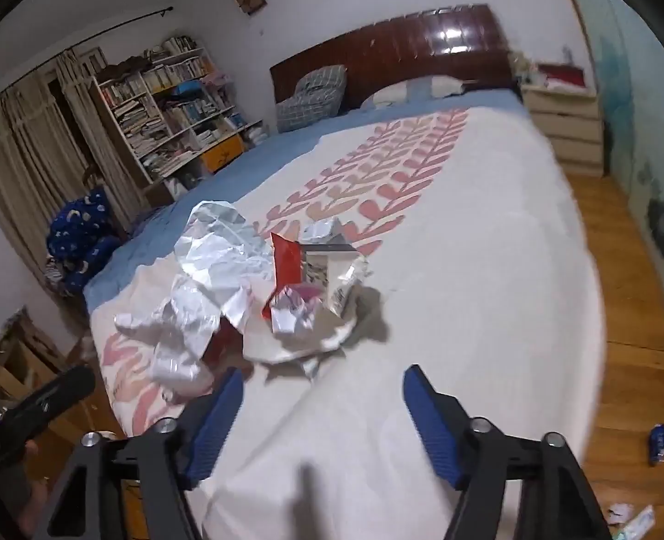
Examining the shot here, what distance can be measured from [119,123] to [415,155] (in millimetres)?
2185

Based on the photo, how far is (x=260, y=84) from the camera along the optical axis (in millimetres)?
1970

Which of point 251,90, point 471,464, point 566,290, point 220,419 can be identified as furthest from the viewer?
point 251,90

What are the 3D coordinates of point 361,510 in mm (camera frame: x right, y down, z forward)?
(14, 99, 86)

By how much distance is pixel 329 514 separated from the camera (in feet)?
0.285

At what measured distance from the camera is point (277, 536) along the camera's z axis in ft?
0.272

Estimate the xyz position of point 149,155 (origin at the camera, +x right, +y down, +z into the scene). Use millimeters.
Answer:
(-1277, -854, 1606)

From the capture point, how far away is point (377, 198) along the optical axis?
287mm

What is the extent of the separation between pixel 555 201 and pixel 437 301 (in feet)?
0.755

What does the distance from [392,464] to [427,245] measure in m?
0.153

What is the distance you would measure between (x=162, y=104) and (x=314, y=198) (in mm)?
2311

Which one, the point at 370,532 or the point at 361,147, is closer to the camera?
the point at 370,532

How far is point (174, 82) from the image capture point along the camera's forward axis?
5.748 ft

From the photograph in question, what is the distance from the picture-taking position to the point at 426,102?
2.235 feet

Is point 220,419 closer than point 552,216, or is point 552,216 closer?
point 220,419

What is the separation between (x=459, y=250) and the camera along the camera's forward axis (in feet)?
0.637

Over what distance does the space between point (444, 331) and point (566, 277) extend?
134 mm

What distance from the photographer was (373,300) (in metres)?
0.177

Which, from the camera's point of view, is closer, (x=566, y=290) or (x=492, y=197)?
(x=566, y=290)

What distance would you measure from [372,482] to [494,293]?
0.133 metres

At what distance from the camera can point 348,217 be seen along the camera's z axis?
27.5 cm

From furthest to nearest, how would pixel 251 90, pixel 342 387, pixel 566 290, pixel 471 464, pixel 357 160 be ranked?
pixel 251 90, pixel 357 160, pixel 566 290, pixel 342 387, pixel 471 464

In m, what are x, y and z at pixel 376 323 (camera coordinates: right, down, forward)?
(0.026, 0.031, 0.163)
